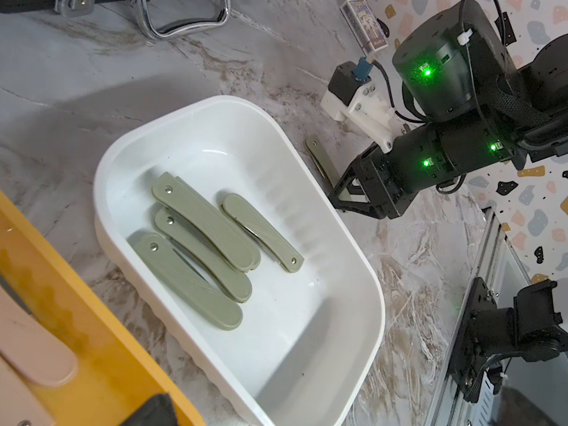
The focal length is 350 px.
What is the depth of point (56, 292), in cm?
19.0
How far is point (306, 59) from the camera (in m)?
0.469
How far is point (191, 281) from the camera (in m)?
0.268
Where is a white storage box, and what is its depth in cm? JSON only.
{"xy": [288, 365], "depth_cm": 31.3}
